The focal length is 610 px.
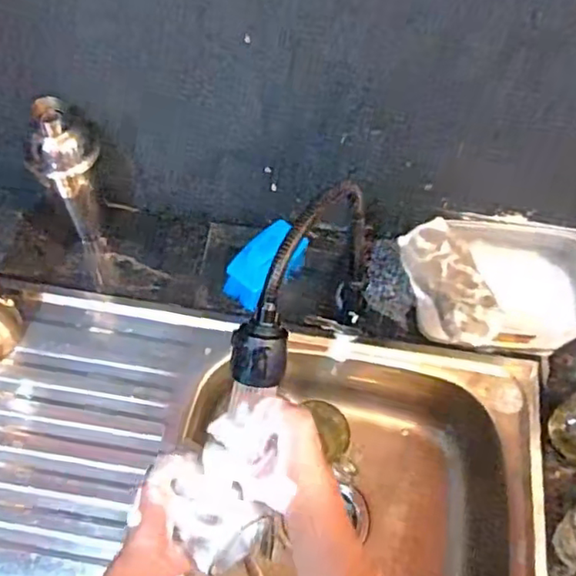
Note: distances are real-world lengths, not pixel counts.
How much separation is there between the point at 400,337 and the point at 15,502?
48.4cm

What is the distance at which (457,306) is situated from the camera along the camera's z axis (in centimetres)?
64.8

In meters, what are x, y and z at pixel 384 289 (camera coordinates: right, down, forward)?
(0.115, 0.003, 0.749)

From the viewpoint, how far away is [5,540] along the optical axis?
0.615 m

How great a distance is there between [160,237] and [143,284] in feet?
0.213

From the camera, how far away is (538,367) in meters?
0.754

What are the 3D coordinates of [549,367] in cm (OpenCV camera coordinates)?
(31.4, 9.8, 75.5)

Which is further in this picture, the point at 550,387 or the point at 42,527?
the point at 550,387

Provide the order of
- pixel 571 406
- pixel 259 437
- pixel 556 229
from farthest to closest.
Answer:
pixel 556 229
pixel 571 406
pixel 259 437

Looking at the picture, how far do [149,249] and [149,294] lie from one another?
59 mm

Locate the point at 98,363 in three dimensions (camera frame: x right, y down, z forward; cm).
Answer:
(-23.3, 9.4, 72.9)

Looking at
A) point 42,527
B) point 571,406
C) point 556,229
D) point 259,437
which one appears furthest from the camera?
point 556,229

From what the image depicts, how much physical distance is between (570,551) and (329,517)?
30.5 centimetres

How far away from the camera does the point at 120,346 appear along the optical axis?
0.742m

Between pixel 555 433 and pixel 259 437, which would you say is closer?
pixel 259 437

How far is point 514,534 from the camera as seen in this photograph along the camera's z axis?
2.142 ft

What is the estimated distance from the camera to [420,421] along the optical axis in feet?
2.601

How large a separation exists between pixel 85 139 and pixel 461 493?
0.611 metres

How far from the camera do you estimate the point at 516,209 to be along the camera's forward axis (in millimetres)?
752

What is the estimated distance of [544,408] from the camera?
0.733 metres

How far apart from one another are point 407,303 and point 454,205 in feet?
0.420

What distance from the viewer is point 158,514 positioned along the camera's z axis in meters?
0.514
